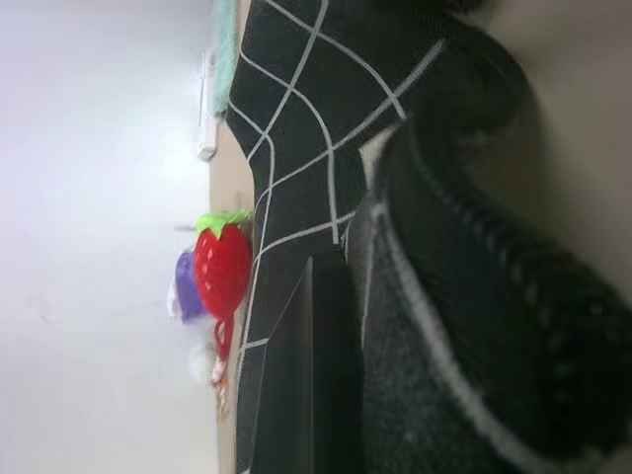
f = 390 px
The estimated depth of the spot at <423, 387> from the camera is 7.1 cm.
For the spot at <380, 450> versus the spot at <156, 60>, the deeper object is the spot at <156, 60>.
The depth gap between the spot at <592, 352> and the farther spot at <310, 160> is 12.9 cm.
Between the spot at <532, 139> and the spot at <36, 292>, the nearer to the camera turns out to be the spot at <532, 139>.
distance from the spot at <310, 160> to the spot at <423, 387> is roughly 13.9 cm
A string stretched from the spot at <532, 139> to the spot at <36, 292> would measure 66.3 cm.
